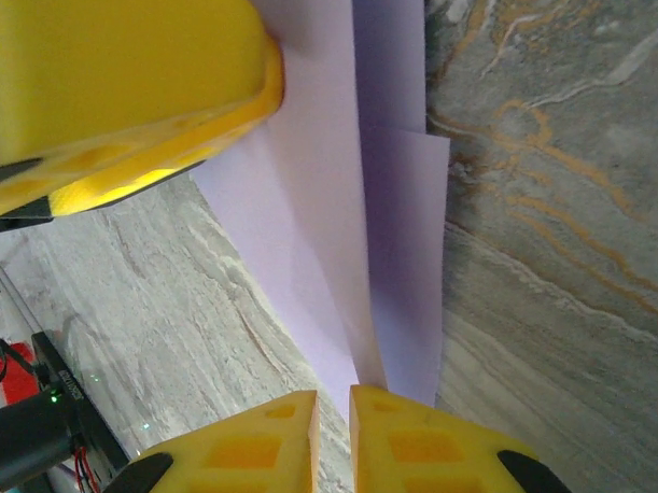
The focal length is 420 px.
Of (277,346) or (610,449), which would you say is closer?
(610,449)

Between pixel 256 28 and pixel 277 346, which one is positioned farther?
pixel 277 346

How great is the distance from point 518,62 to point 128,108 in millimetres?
58

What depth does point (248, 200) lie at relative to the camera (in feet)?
0.39

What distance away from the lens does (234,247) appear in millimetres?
134

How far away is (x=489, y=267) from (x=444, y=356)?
0.02 meters

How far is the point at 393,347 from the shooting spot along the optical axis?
9.7 centimetres

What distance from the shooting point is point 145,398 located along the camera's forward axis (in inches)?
9.25

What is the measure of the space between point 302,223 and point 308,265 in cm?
1.1

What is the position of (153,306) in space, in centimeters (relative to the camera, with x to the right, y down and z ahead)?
(-8.1, 2.8, 19.4)

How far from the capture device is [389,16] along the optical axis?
0.248 ft

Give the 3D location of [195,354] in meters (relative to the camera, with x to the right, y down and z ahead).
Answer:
(-0.055, 0.045, 0.174)

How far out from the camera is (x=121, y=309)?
0.750 ft

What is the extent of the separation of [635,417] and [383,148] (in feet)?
0.21

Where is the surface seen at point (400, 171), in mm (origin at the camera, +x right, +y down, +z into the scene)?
(14, -15, 84)

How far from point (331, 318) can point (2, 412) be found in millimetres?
362

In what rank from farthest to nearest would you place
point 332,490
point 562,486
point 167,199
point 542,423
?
point 167,199
point 332,490
point 542,423
point 562,486

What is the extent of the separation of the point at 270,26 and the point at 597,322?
0.08 meters

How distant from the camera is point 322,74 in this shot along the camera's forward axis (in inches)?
3.23

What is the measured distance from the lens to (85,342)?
303 mm

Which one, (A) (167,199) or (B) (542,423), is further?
(A) (167,199)

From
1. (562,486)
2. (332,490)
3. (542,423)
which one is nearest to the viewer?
(562,486)

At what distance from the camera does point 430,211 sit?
8.1 centimetres
